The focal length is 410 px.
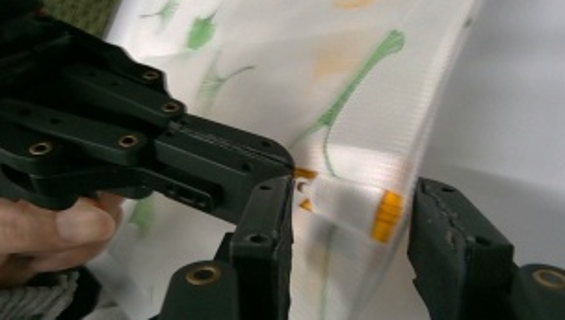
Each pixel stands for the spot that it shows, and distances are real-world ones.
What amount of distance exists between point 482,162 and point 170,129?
3.82 inches

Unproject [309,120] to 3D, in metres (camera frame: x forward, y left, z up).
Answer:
(0.177, -0.012, 0.017)

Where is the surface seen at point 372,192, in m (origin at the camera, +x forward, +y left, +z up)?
(0.105, -0.024, -0.009)

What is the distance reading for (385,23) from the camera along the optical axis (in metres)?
0.168

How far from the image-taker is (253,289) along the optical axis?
70mm

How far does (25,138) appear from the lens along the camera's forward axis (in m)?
0.119

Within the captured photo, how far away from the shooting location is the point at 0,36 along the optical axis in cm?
13.6

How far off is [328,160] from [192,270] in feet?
0.280

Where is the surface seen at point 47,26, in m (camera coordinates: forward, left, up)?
(0.146, 0.080, 0.045)

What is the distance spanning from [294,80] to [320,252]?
100 millimetres

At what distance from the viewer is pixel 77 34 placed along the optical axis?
150 millimetres

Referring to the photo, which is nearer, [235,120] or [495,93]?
[495,93]

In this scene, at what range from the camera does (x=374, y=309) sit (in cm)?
11.8

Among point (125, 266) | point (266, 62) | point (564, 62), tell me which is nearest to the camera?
point (564, 62)

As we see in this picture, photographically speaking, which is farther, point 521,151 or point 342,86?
point 342,86

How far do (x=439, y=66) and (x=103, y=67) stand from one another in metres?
0.116

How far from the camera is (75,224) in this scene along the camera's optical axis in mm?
144

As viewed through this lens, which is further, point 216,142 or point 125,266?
point 125,266

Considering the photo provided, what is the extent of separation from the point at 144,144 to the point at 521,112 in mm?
113

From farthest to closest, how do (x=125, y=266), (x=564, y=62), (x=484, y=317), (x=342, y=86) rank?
(x=125, y=266)
(x=342, y=86)
(x=564, y=62)
(x=484, y=317)

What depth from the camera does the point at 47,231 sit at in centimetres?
14.5

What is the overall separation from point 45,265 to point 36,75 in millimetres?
89

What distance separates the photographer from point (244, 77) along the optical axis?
23.6 centimetres
